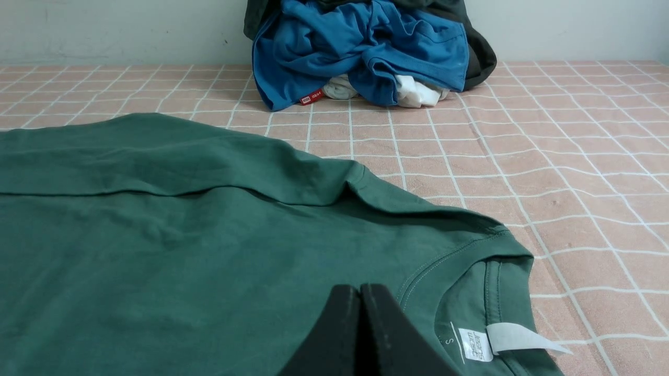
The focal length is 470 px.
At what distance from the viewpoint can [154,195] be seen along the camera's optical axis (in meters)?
0.431

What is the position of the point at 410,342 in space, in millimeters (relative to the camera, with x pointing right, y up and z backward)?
(12, -27, -87)

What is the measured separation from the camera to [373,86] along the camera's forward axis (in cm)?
57.8

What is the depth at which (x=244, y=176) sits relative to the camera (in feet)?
1.404

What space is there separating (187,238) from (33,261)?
0.112 m

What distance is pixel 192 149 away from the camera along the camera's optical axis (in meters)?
0.453

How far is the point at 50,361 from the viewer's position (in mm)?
281

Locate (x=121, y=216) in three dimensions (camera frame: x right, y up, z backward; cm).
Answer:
(-18.7, -1.7, -40.1)

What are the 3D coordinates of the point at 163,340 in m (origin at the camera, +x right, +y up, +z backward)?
(-0.111, -0.089, -0.293)

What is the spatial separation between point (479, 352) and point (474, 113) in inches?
14.35

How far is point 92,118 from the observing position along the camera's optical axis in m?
0.576

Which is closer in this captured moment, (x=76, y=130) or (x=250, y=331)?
(x=250, y=331)

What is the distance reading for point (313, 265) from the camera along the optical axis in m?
0.349

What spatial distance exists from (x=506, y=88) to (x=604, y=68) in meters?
0.189

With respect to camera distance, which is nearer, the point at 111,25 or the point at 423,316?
the point at 423,316

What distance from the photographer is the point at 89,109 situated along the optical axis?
23.56 inches

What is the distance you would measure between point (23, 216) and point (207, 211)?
0.157m

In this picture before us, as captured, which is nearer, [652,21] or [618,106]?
[618,106]

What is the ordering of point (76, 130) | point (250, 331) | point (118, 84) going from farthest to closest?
point (118, 84), point (76, 130), point (250, 331)

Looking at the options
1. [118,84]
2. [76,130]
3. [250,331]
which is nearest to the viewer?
[250,331]

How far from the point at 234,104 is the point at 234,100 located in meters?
0.013

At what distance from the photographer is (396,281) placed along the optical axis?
335 millimetres

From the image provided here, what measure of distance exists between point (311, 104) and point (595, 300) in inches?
15.76
